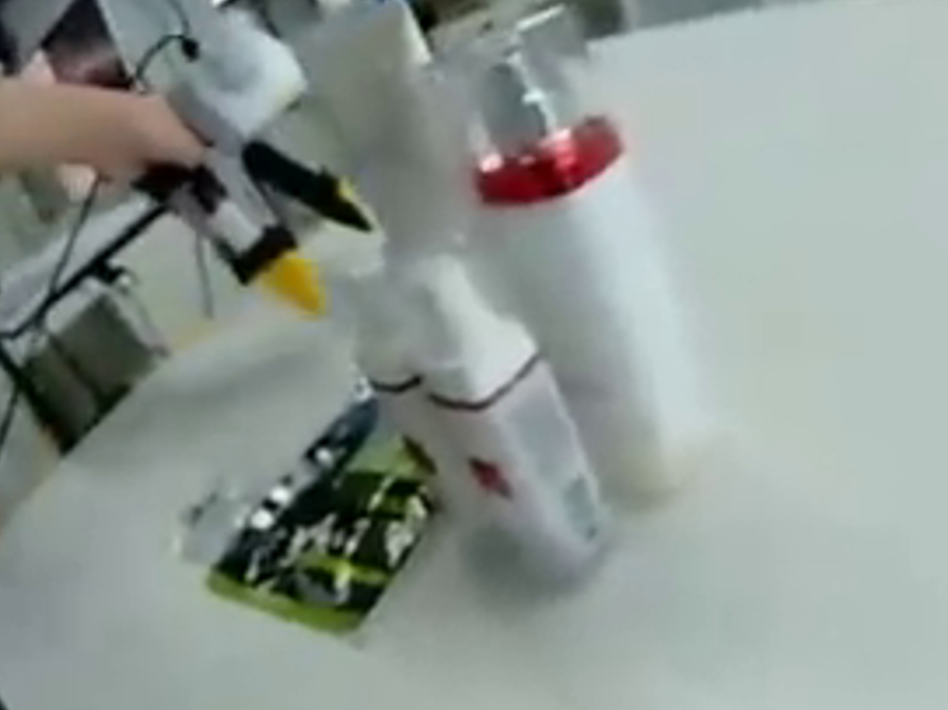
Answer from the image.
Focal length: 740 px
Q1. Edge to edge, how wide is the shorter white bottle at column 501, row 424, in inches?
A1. 1.7 inches

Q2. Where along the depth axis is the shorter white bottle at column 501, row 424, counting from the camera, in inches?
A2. 8.0 inches

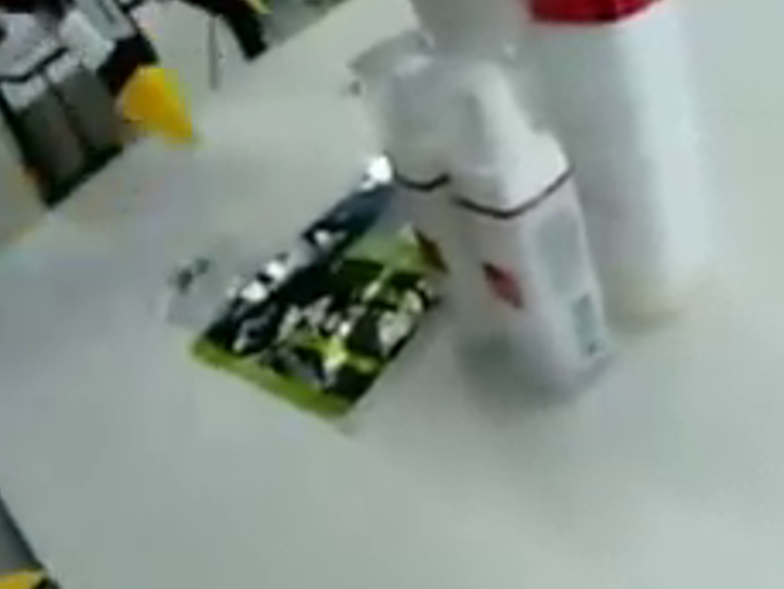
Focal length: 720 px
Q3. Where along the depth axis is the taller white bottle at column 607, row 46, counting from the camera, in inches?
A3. 7.7 inches

